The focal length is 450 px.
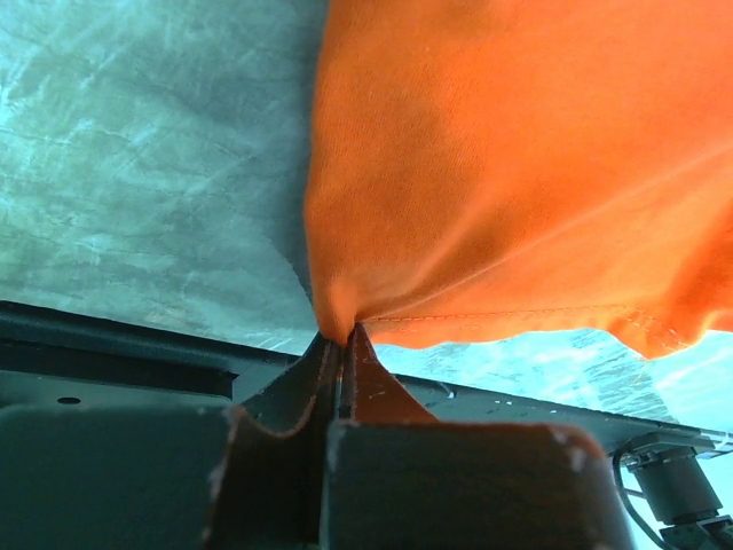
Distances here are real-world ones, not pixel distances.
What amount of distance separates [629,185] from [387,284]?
0.07 meters

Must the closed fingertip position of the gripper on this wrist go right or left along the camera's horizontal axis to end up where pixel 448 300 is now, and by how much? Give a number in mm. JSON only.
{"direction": "right", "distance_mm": 34}

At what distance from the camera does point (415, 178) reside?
10.1cm

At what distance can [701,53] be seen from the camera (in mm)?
88

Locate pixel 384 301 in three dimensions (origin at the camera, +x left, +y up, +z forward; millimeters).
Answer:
(-6, -7, 138)

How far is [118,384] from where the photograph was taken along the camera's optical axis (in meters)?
0.14

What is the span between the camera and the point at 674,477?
0.44m

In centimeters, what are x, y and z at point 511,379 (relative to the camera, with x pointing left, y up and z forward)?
(-7.3, -5.1, 22.4)

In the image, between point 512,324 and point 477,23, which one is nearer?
point 477,23

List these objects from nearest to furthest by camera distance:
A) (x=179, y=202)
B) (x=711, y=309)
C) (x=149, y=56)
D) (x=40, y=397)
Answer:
(x=149, y=56) < (x=179, y=202) < (x=40, y=397) < (x=711, y=309)

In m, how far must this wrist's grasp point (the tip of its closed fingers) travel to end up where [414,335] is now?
0.03

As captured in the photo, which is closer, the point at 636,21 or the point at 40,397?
the point at 636,21

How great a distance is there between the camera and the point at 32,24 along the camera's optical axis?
64mm

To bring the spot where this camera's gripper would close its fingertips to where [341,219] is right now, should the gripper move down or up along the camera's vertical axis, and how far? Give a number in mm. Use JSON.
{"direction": "up", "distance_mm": 31}

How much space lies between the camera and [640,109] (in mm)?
97

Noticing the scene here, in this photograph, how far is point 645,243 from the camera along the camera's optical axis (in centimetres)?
14.4

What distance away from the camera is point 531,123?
0.10m

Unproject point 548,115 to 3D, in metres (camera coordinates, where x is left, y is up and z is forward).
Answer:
(-0.039, 0.034, 0.094)

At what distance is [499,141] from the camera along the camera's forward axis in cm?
9.7

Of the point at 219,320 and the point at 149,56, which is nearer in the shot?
the point at 149,56

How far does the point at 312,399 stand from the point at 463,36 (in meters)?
0.07

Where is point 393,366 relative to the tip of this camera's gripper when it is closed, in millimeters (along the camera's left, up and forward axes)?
(-18, -19, 36)

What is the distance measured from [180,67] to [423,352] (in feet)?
0.44

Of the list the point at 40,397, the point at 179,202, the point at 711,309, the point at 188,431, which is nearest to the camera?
the point at 188,431

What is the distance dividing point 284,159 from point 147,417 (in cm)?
6.7

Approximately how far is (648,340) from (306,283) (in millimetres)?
148

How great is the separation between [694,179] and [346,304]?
0.337ft
